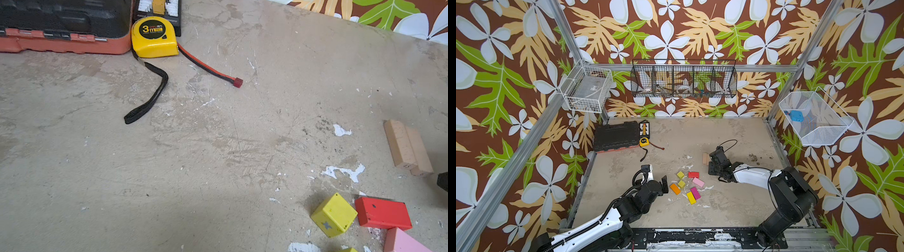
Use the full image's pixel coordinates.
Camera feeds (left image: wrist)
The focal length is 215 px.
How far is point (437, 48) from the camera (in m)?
0.555
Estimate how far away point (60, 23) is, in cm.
24.3
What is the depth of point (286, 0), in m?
0.514
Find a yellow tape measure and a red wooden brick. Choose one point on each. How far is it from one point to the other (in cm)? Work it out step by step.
Yellow tape measure: pixel (154, 36), depth ≈ 29.3 cm
Red wooden brick: pixel (382, 213), depth ≈ 25.3 cm
Difference in the image plane ≈ 36.0 cm
Depth difference = 29.3 - 25.3 = 4.0 cm
Straight-line distance = √(difference in the image plane² + depth difference²) = √(36.0² + 4.0²) = 36.2 cm
